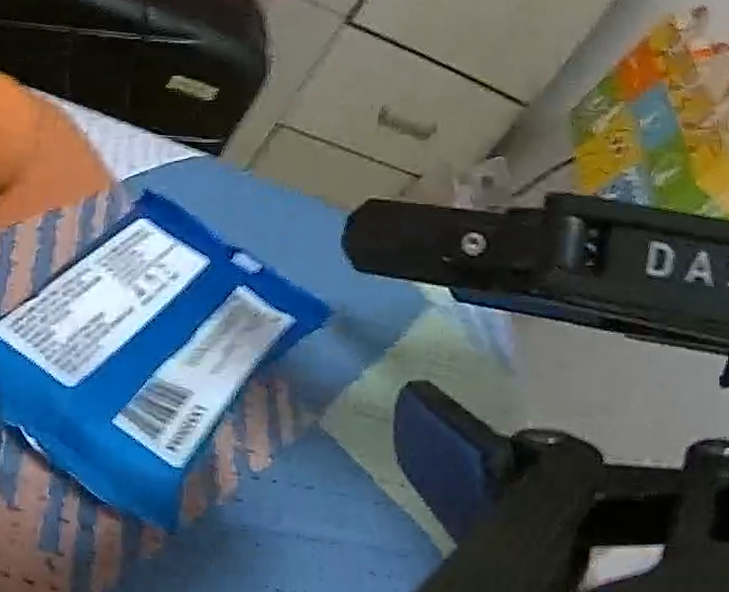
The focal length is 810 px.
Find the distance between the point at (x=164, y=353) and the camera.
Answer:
24.1 centimeters
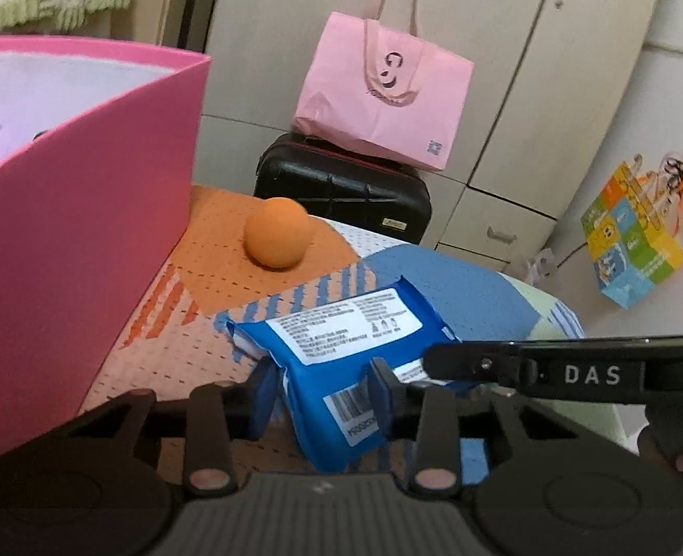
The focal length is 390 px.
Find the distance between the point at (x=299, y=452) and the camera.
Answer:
14.9 centimeters
